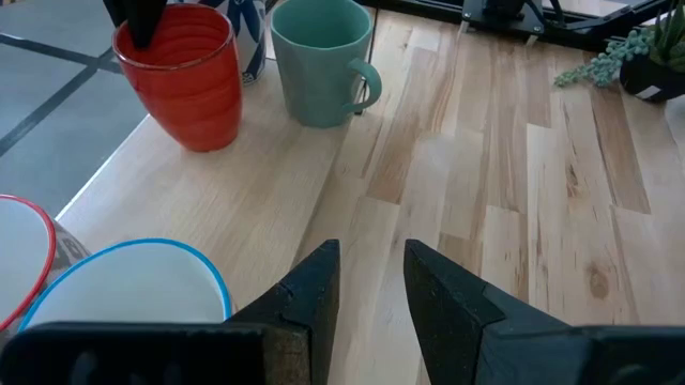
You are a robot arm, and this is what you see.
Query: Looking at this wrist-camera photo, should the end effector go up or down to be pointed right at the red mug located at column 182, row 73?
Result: Up
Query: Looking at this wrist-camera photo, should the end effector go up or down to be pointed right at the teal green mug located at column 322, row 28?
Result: Up
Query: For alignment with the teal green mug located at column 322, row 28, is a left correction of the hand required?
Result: Yes
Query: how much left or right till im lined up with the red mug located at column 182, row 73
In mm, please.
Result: Left: 130 millimetres
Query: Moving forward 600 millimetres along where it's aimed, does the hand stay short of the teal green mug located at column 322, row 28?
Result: No
